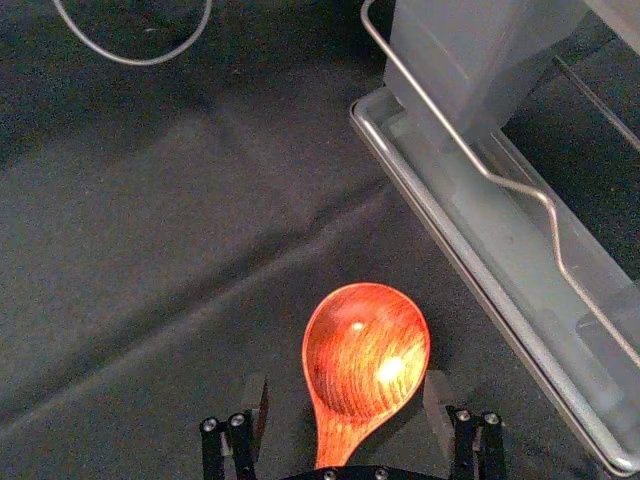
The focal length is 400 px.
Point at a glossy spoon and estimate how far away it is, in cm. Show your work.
Position in the image: (365, 344)
Edges: (357, 284), (376, 427)
Size in the image = √((376 - 357)² + (427 - 284)²) = 144 px
True size ≈ 6.8 cm
Distance = focal length × true size / size in the image = 400 × 6.8 / 144 = 18.9 cm
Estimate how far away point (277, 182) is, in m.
0.25
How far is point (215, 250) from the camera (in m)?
0.24
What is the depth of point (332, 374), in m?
0.20
